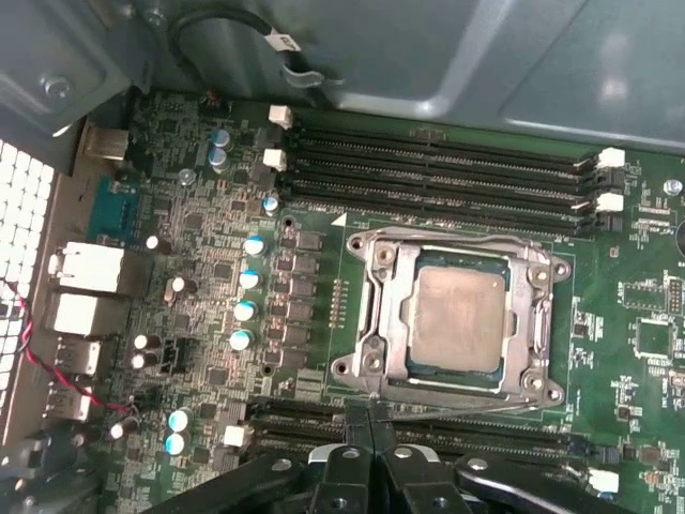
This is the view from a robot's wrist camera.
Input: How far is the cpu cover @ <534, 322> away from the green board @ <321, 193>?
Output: Roughly 4.3 inches
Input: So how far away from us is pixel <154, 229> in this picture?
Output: Roughly 7.5 inches
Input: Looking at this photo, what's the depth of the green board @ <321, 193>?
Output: Roughly 7.6 inches
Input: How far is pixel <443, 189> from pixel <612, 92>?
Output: Roughly 2.9 inches
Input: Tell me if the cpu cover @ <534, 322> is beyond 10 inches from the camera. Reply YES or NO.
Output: NO
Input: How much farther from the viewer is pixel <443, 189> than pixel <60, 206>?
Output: Roughly 1.4 inches
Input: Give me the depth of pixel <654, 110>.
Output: Roughly 6.8 inches
